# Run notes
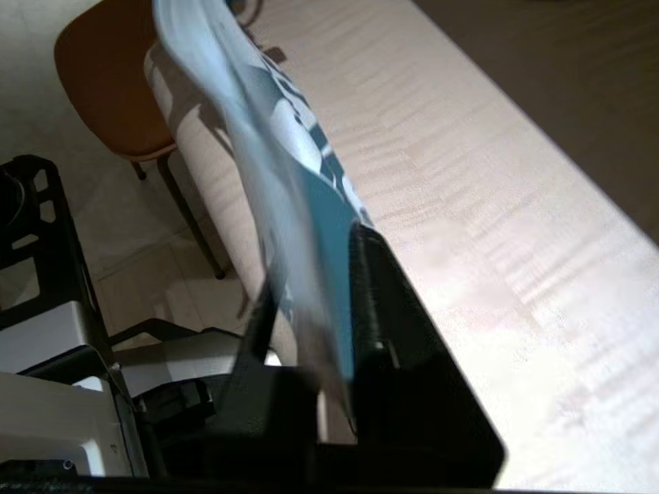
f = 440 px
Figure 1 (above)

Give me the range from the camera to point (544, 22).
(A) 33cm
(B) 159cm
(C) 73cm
A
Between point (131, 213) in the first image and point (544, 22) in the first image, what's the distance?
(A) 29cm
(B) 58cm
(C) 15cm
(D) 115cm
D
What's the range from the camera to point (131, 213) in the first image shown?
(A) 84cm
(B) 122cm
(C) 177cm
B
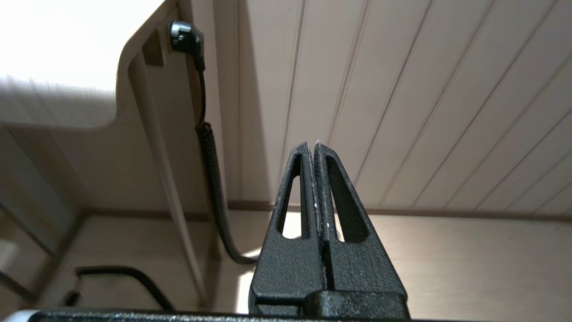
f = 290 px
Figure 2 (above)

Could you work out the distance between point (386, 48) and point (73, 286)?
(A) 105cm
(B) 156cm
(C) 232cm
A
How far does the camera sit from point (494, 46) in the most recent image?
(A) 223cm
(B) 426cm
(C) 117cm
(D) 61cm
D
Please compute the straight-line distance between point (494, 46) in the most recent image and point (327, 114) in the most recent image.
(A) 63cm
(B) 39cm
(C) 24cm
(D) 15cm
B
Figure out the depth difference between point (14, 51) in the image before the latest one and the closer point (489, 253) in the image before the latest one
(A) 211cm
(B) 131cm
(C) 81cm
B
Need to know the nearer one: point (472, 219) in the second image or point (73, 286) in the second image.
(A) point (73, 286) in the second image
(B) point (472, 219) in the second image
A
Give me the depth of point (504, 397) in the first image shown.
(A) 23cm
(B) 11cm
A
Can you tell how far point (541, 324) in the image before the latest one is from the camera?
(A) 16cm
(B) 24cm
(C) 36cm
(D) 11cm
B
